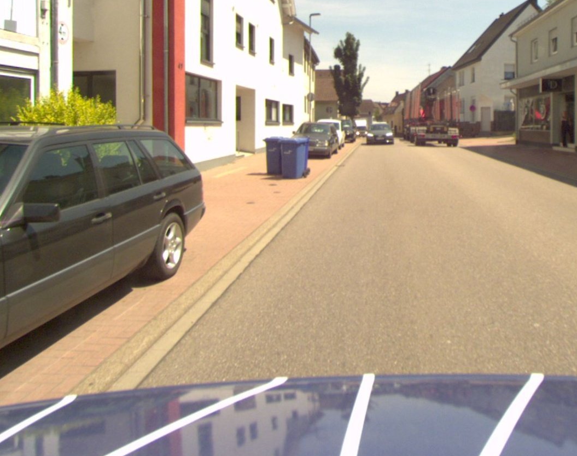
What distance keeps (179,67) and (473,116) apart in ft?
123

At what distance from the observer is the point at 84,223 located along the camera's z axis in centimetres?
392

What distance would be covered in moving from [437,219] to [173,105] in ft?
26.1

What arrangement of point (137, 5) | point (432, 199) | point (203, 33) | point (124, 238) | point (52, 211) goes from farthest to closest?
point (203, 33)
point (137, 5)
point (432, 199)
point (124, 238)
point (52, 211)

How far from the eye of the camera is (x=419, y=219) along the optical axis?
818cm

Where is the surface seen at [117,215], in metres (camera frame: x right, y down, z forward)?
(-1.33, -0.13, 4.36)

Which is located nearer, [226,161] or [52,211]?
[52,211]

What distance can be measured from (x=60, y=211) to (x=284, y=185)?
9206 mm

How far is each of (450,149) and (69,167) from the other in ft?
82.3

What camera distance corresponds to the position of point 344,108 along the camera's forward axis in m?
44.9

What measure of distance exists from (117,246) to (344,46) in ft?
142

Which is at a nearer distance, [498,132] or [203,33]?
[203,33]

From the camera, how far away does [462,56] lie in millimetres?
47615

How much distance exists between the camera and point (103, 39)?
13402 mm

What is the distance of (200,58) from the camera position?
47.3 ft

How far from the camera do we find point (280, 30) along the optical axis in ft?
77.2

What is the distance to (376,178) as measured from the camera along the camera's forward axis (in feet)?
45.3

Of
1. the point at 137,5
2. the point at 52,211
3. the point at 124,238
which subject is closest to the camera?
the point at 52,211

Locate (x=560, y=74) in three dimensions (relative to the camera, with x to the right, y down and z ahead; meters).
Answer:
(11.50, -6.25, 18.68)

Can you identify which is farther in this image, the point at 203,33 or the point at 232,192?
the point at 203,33

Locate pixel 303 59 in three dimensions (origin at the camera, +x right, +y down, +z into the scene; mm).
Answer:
(1015, -10364, 29831)

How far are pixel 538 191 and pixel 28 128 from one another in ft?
32.6

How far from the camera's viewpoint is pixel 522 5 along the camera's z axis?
39506mm
